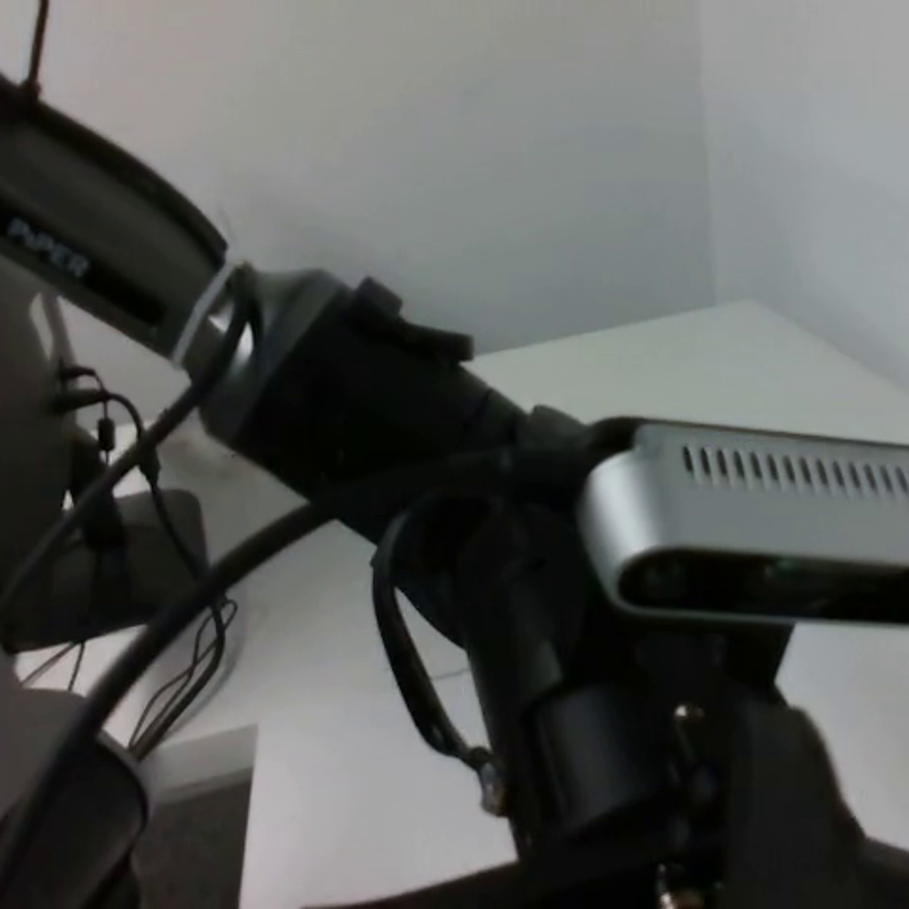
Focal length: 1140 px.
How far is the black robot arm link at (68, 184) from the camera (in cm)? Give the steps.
True size ≈ 4.2 cm
Endpoints: (19, 264), (99, 135)
Apparent size = sqrt((99 - 19)^2 + (264 - 135)^2) = 152 px
Depth = focal length * true size / apparent size = 1140 * 4.2 / 152 = 31.5 cm
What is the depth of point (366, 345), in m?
0.312
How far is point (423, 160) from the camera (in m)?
1.147
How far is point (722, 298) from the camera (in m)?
1.253
